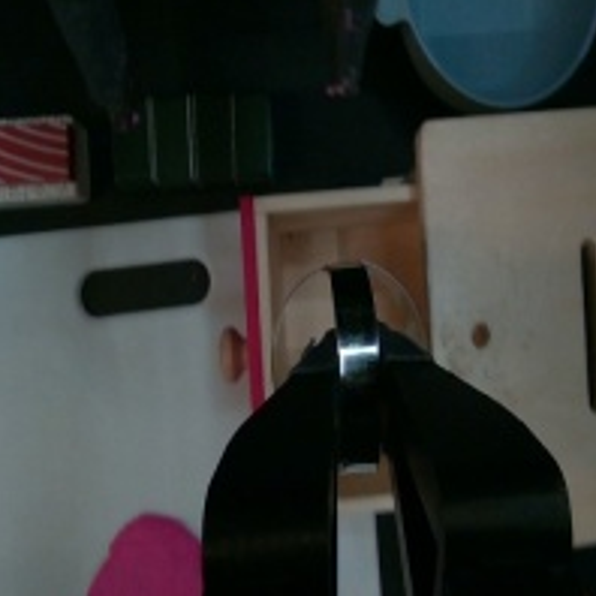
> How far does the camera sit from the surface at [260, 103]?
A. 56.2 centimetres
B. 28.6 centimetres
B. 28.6 centimetres
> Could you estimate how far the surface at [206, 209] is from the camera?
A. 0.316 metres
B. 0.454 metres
A. 0.316 metres
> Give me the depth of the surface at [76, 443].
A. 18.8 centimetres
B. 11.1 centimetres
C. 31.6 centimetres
C. 31.6 centimetres
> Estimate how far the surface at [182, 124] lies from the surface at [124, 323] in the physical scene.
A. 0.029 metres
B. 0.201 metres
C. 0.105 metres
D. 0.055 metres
C. 0.105 metres
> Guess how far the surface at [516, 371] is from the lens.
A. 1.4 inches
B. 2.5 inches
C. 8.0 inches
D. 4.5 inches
C. 8.0 inches
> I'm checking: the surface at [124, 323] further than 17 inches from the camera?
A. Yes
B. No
B. No
